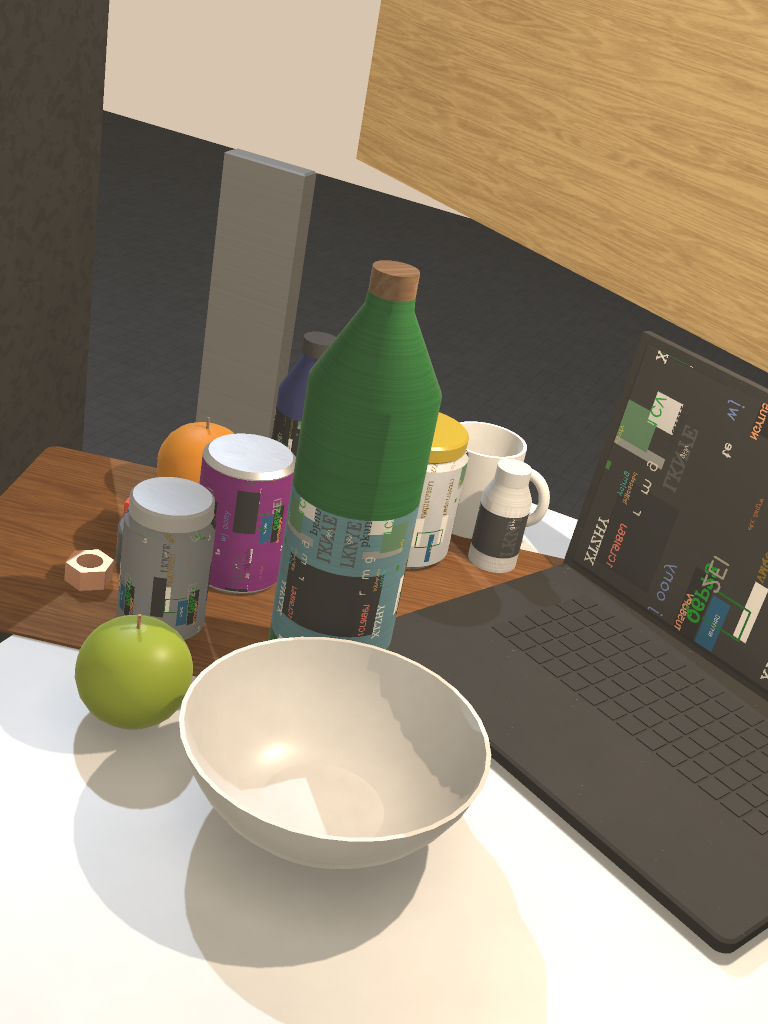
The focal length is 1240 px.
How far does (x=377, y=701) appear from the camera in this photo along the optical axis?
840mm

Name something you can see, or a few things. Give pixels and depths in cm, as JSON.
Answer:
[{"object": "can", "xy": [247, 509], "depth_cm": 94.4}, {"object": "laptop", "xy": [643, 649], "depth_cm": 99.3}]

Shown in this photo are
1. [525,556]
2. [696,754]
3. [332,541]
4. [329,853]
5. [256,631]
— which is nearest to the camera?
[329,853]

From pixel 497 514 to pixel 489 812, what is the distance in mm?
314

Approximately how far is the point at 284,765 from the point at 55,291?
701 millimetres

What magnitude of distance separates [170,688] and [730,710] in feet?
1.40

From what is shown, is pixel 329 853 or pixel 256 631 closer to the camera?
pixel 329 853

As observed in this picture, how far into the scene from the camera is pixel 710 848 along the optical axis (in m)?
0.80

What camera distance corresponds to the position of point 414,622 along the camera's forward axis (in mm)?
972

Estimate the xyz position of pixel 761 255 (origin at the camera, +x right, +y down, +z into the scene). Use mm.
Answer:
(1336, -908, 4380)

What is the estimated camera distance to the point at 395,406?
0.77 m

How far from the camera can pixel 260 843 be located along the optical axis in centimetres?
70.3

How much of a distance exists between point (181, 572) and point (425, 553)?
0.829ft

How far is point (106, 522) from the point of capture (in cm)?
104.7

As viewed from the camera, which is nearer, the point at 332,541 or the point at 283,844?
the point at 283,844

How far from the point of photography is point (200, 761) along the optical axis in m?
0.76

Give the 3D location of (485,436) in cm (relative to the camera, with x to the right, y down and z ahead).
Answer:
(9.5, -7.1, 116.0)

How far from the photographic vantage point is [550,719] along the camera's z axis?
0.89 meters
